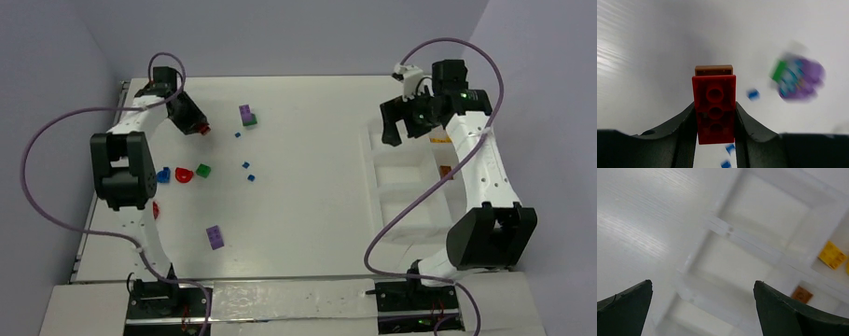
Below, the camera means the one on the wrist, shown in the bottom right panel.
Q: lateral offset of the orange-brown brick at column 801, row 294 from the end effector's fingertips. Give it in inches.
7.3 in right or so.
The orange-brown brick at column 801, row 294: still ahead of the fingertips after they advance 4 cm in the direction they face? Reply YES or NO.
YES
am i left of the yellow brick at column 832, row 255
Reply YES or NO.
YES
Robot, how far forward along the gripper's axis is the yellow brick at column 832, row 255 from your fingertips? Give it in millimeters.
That'd be 129 mm.
